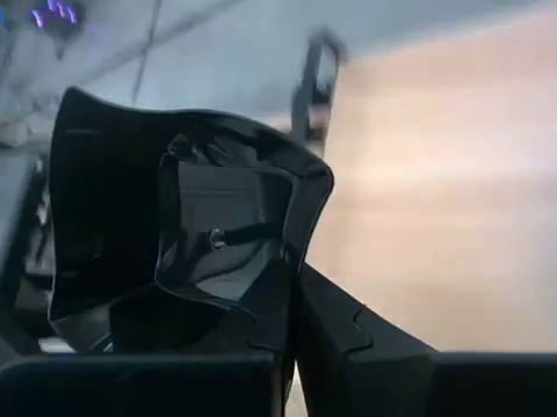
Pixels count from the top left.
The estimated depth of point (33, 42) from the camera is 142.0 inches.
Of the two, point (536, 28) and the black wavy-edged square mini plate located at (175, 232), the one nearest the camera is the black wavy-edged square mini plate located at (175, 232).
The photo places point (138, 322) at a depth of 5.0 inches.
